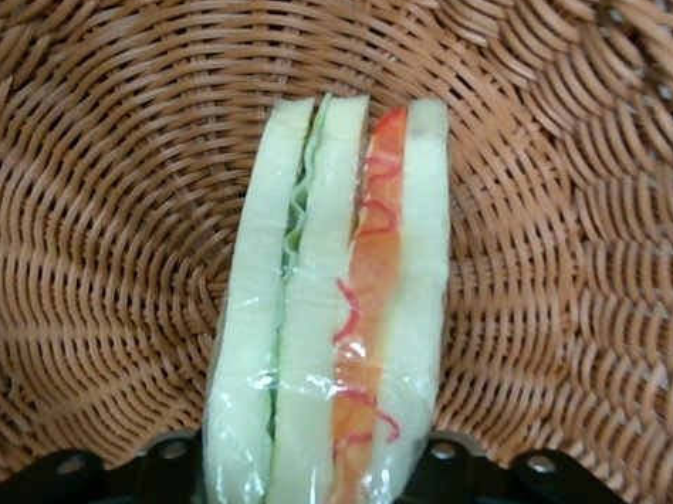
Looking at this photo, what's the depth of the surface at (624, 419), in metres? About 0.175 meters.
Looking at this photo, what's the depth of the surface at (13, 298), in metres? About 0.206 meters.
Looking at this photo, what's the depth of the surface at (472, 81), in metres? About 0.172 meters.
Looking at this photo, what's the depth of the surface at (259, 193), in metres? About 0.138 meters.
Looking at this photo, what's the depth of the surface at (30, 313), in metres? About 0.207 meters.
Looking at this photo, what's the depth of the surface at (340, 162), in metres? About 0.140 meters.
